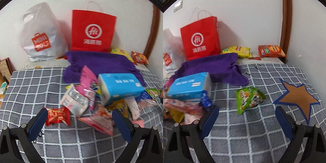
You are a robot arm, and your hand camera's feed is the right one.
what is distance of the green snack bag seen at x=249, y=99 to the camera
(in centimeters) Approx. 16.9 cm.
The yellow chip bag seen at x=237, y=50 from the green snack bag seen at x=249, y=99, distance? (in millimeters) Approx. 355 mm.
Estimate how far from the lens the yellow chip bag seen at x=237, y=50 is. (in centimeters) Approx. 44.1 cm.
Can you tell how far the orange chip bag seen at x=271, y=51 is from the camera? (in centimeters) Approx. 45.9 cm.
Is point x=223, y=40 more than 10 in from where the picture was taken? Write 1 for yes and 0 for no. 1
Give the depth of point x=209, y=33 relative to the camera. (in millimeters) Approx. 330 mm.
